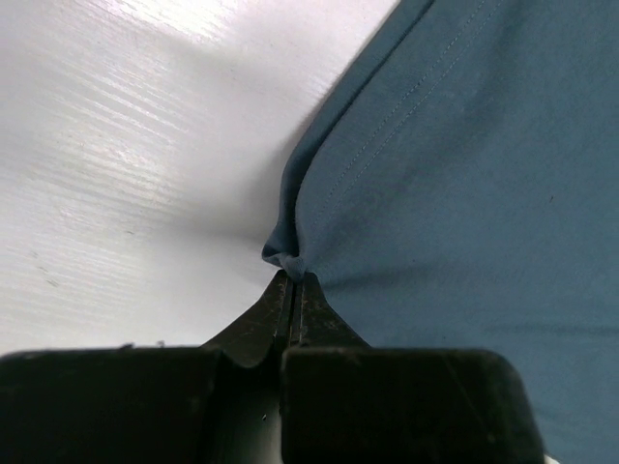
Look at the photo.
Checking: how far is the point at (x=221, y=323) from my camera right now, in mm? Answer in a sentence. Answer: The depth of the point at (x=221, y=323) is 178mm.
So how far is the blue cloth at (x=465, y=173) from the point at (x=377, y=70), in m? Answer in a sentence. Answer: The estimated distance from the point at (x=377, y=70) to the blue cloth at (x=465, y=173) is 0.060m.
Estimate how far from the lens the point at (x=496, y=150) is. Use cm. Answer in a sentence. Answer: The depth of the point at (x=496, y=150) is 16.7cm.
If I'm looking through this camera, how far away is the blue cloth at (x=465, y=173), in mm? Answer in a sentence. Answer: In this image, the depth of the blue cloth at (x=465, y=173) is roughly 168mm.
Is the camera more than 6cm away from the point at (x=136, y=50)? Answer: Yep
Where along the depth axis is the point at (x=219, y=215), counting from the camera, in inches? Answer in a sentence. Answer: Looking through the camera, the point at (x=219, y=215) is about 6.2in away.
